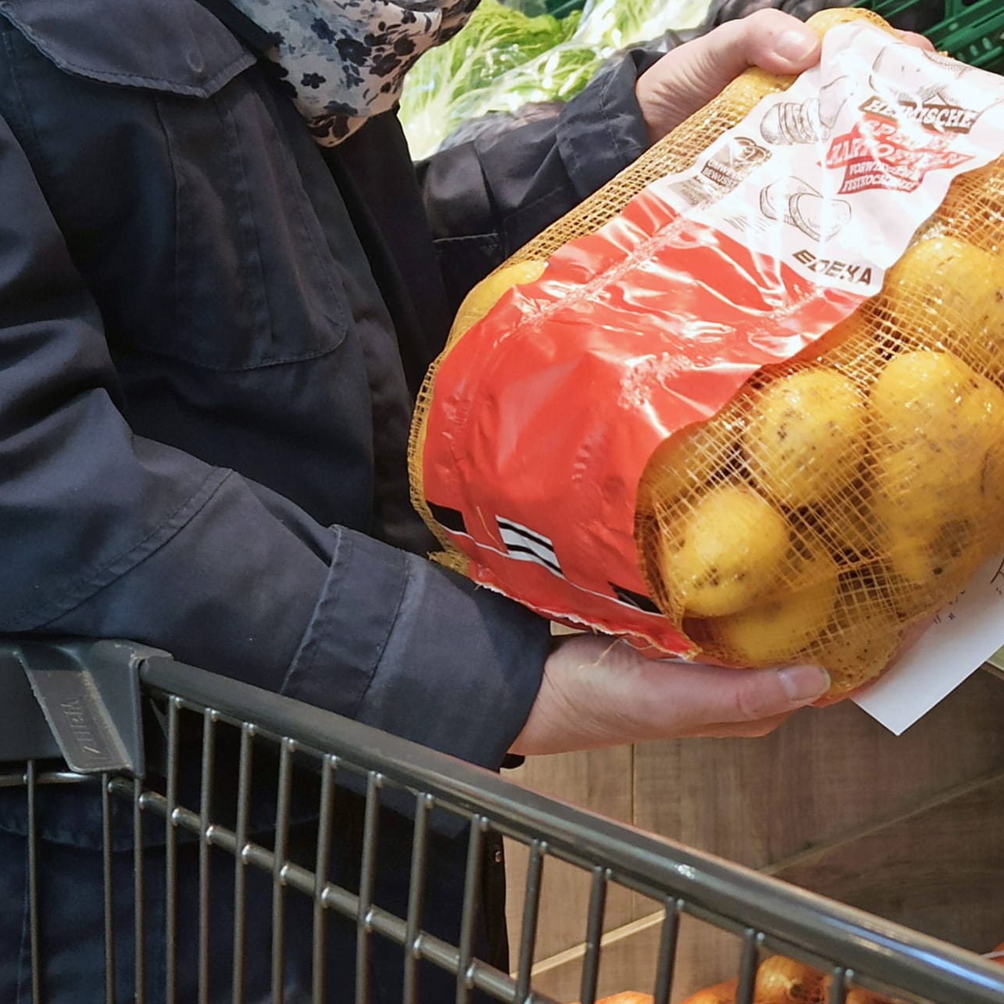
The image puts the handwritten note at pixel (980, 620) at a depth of 81.0 cm.
